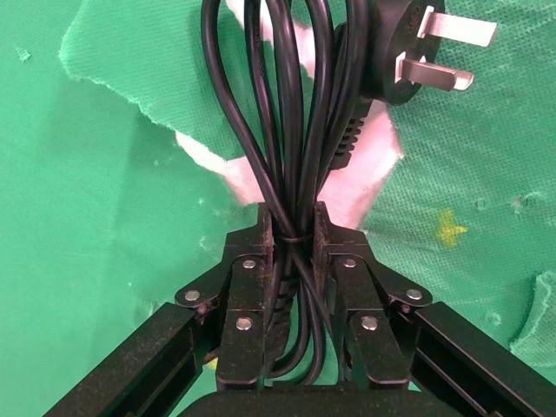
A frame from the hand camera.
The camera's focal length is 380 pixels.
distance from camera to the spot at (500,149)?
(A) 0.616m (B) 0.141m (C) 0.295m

B

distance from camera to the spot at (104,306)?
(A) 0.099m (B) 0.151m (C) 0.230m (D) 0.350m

C

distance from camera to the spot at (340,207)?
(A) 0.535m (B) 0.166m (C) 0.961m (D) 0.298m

B

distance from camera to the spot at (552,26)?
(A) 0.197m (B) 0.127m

B

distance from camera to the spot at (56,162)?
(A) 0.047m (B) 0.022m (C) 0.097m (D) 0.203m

D

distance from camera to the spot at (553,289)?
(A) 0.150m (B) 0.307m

A

